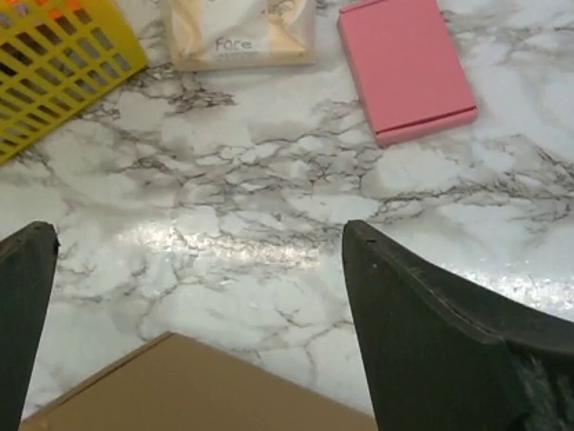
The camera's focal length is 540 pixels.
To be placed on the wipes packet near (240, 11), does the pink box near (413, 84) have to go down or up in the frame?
up
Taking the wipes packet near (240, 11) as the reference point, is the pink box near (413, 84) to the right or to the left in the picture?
right
